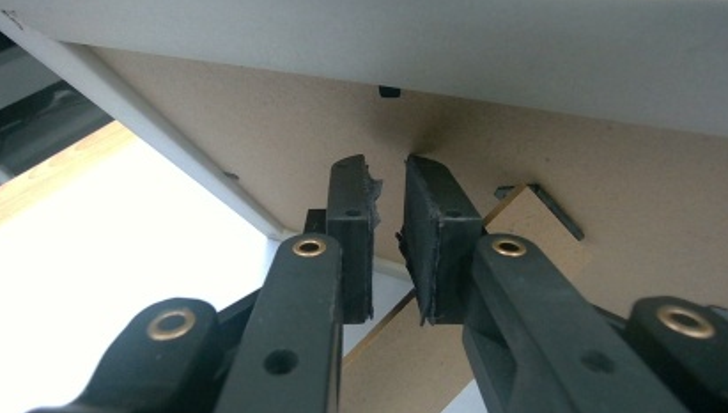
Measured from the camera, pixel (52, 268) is 26.1 centimeters away.
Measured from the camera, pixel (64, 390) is 20.3 centimeters away.
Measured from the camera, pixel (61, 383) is 20.5 centimeters away.
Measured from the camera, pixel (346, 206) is 8.9 centimeters away.
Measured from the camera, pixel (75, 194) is 31.6 centimeters away.
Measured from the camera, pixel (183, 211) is 29.4 centimeters away.
